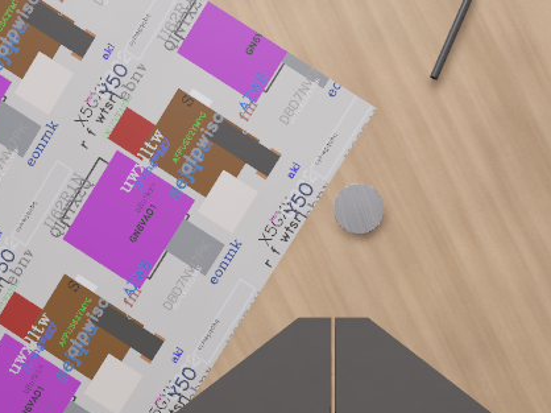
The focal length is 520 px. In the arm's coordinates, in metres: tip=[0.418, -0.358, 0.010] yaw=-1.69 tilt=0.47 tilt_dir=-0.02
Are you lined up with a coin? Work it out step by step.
Coin: pixel (359, 209)
Going straight down, the gripper lands at: (345, 284)
Offset right in the picture ≈ 0.006 m
Offset up in the picture ≈ 0.029 m
Picture right, in the arm's axes = (cos(yaw), sin(yaw)) = (cos(-1.69), sin(-1.69)) = (-0.119, -0.993)
Picture up, in the arm's axes = (-sin(yaw), cos(yaw)) = (0.993, -0.119)
Move = offset right × picture right + offset up × picture up = 0.006 × (-0.119, -0.993) + 0.029 × (0.993, -0.119) = (0.028, -0.009) m
Target = tip + move = (0.418, -0.358) + (0.028, -0.009) = (0.446, -0.367) m
Distance to move = √(0.028² + (-0.009)²) = 0.029 m
Lined up (within 0.02 m)? 0.029 ≥ 0.02, so no
